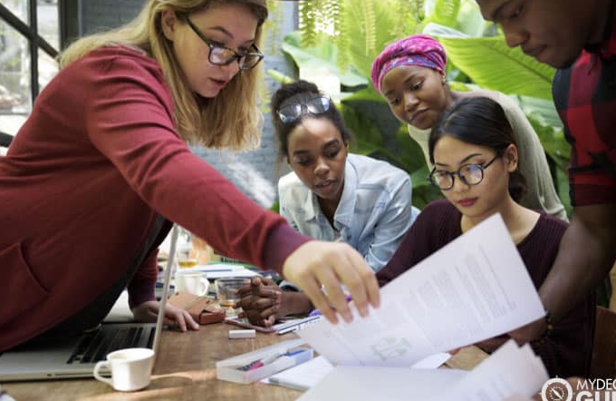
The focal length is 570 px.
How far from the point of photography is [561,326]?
1313 mm

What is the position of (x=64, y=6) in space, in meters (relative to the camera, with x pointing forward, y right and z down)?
(4.40, -1.85, -1.47)

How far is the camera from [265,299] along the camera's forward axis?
1.36 m

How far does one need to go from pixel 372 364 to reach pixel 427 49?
5.34 ft

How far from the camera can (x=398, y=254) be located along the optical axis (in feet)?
5.35

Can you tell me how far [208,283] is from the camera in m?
1.82

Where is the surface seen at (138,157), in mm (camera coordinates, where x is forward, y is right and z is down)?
(813, -239, -61)

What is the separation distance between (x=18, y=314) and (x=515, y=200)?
1.30 metres

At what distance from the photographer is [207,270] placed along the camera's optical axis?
84.7 inches

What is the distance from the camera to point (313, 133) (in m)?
2.05

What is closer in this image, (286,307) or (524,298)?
(524,298)

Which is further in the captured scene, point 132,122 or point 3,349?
point 3,349

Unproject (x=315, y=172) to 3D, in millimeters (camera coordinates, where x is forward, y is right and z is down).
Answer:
(2049, 28, -99)

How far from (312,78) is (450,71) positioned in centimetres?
131

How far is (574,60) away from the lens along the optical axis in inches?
37.3

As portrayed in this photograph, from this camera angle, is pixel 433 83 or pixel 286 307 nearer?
pixel 286 307

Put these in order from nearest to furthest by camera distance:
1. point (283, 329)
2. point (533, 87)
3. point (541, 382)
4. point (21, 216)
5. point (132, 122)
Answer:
point (541, 382)
point (132, 122)
point (21, 216)
point (283, 329)
point (533, 87)

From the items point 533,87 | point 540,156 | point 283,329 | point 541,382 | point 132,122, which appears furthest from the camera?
point 533,87

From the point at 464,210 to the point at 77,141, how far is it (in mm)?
986

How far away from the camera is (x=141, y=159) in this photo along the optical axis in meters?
0.80

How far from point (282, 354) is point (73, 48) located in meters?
0.73

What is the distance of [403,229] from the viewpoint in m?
2.03

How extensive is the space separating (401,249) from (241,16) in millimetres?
806
